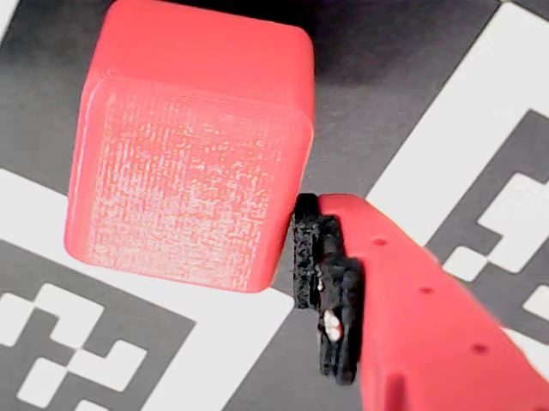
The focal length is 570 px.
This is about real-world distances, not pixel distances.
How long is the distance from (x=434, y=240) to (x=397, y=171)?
14mm

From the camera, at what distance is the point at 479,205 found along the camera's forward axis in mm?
88

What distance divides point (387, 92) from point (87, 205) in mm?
44

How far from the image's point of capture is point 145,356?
10.2cm

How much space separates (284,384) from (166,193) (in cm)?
5.8

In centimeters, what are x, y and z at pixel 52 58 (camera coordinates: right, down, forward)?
(-3.4, -2.1, 7.8)

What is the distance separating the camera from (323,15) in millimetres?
76

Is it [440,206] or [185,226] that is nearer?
[185,226]

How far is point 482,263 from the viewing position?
9.3cm

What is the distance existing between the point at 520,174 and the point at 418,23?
29 mm

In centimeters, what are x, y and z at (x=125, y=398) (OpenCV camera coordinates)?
(-3.3, 3.8, 10.6)

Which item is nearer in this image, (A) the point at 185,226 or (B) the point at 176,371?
(A) the point at 185,226

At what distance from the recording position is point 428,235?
91mm

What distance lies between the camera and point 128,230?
0.204 feet

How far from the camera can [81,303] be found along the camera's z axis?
9.6 centimetres

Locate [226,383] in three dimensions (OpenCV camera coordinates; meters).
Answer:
(-0.013, 0.034, 0.104)

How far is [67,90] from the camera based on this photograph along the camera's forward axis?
0.08m

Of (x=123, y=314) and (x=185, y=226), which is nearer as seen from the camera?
(x=185, y=226)

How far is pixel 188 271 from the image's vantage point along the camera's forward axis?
0.214 ft

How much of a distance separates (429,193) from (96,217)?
0.05 metres

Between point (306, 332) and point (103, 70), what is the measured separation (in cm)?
6.1
